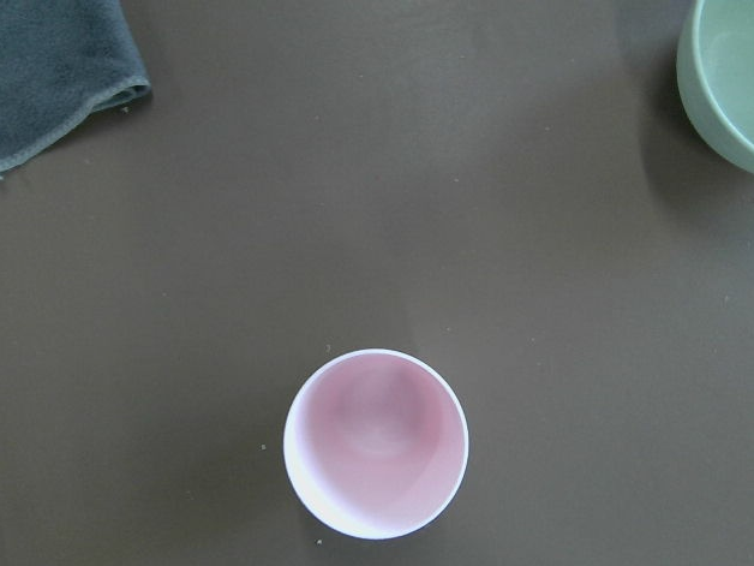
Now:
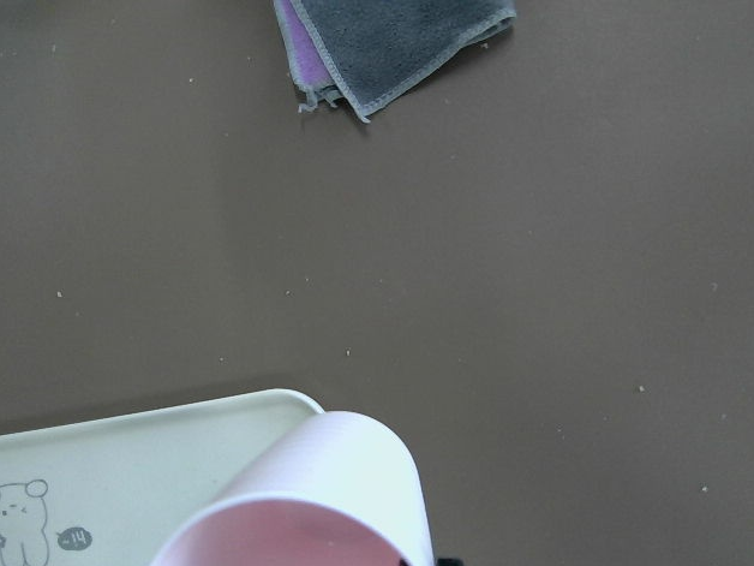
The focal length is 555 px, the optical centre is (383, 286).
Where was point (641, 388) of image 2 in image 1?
[266, 448]
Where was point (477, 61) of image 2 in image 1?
[117, 124]
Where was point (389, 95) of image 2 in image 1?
[27, 152]
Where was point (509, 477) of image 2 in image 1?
[142, 544]
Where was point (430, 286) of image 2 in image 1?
[66, 349]
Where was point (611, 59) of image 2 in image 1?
[242, 132]
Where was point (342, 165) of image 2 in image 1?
out of view
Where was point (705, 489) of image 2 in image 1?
[319, 541]
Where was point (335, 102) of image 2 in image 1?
out of view
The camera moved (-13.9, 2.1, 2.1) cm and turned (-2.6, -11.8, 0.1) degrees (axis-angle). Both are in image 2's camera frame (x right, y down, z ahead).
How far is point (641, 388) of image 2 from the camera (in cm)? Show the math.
In image 1: (266, 448)
Lens distortion: small
Without the rotation = (266, 448) rotated by (2.6, 11.8, -0.1) degrees = (383, 418)
Disparity in x = 383 - 641 = -258 px
Pixels from centre = 383 - 383 = 0 px
Depth = (focal length * move right - pixels from centre * move ahead) / disparity = (555 * (-13.9) - 0 * 2.1) / (-258) = (-7714.5 - 0) / (-258) = -7714.5 / (-258) = 29.9 cm
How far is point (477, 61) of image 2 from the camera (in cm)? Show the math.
In image 1: (117, 124)
Lens distortion: small
Without the rotation = (117, 124) rotated by (2.6, 11.8, -0.1) degrees = (244, 109)
Disparity in x = 244 - 477 = -233 px
Pixels from centre = 244 - 383 = -139 px
Depth = (focal length * move right - pixels from centre * move ahead) / disparity = (555 * (-13.9) - (-139) * 2.1) / (-233) = (-7714.5 - (-291.9)) / (-233) = -7422.6 / (-233) = 31.9 cm
